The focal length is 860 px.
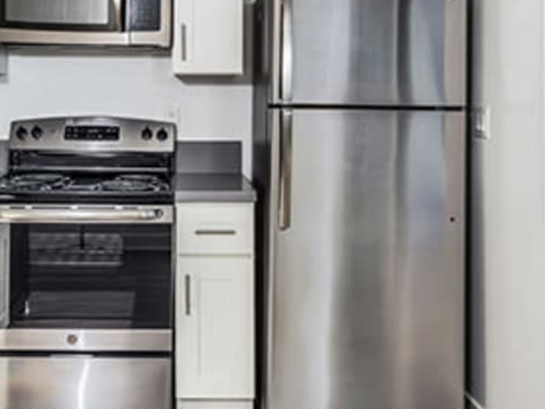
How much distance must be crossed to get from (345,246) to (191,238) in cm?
57

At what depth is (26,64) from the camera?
365 cm

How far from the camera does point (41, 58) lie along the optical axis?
3.65 metres

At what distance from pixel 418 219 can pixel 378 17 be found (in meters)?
0.73

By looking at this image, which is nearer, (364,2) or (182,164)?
(364,2)

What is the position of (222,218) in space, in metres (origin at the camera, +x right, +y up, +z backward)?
(-0.19, -0.05, -3.21)

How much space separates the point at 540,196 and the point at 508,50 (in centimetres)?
52

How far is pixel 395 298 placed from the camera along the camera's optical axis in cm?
313

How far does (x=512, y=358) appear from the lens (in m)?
2.93

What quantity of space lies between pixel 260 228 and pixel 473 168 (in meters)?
0.81

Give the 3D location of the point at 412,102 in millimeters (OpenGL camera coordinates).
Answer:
(490, 361, -3048)

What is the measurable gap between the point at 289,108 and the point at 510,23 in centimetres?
78

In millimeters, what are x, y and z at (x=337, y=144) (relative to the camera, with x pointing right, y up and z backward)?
(227, 214, -3040)

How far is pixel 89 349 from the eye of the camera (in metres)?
3.14

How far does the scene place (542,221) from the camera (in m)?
2.62

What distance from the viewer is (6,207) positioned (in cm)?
307

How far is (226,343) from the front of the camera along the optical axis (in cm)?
327

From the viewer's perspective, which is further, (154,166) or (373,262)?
(154,166)

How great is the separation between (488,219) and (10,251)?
1719 mm

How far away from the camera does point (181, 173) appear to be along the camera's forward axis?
12.3 feet
